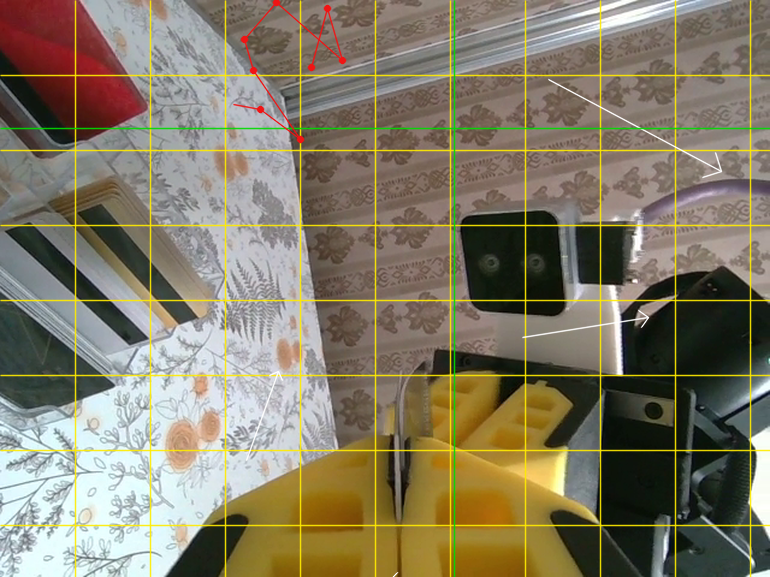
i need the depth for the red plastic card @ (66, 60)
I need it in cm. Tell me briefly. Around 20.3 cm.
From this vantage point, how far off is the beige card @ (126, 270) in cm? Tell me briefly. I'd say 24.1 cm.
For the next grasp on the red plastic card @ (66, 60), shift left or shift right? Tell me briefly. I'd say left.
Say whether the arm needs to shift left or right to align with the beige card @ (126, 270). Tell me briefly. Going by the photo, left.
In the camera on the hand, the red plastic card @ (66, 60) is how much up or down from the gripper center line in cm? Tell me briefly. Target offset 7.3 cm up.
